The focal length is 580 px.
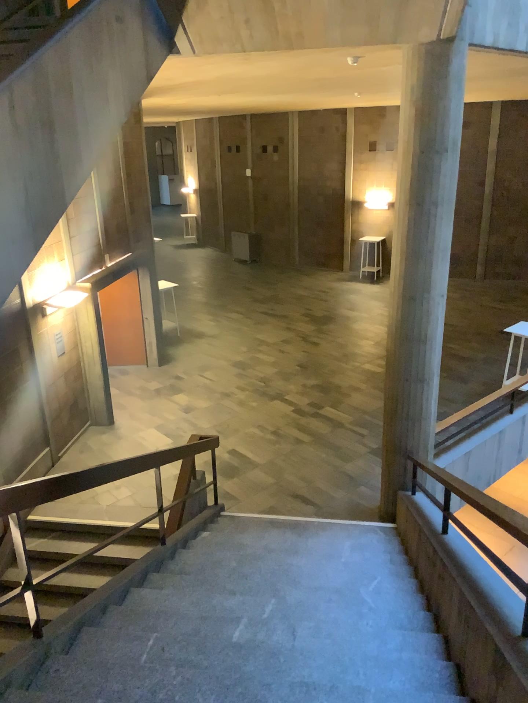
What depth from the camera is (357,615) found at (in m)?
3.44

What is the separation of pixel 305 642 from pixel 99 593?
4.07 feet

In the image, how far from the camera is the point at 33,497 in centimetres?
260

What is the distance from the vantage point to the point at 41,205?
2.98 meters

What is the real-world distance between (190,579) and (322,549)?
4.29 feet

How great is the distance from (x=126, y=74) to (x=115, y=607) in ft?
11.8

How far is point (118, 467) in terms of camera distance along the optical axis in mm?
3342

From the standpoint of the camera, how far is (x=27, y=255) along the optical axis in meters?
2.91

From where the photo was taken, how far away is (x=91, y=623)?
3195 millimetres

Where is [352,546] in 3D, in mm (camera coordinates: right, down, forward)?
(754, 1716, 4926)

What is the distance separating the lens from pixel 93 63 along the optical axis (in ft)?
11.8

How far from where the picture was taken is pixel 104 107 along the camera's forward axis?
3846 millimetres

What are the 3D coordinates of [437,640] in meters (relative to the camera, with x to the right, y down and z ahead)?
(0.94, 1.60, 3.14)

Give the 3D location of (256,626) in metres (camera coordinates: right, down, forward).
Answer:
(-0.04, 1.56, 3.22)

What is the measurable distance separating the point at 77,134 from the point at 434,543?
10.9 ft

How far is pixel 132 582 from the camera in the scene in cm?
381

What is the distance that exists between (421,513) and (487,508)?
1569mm
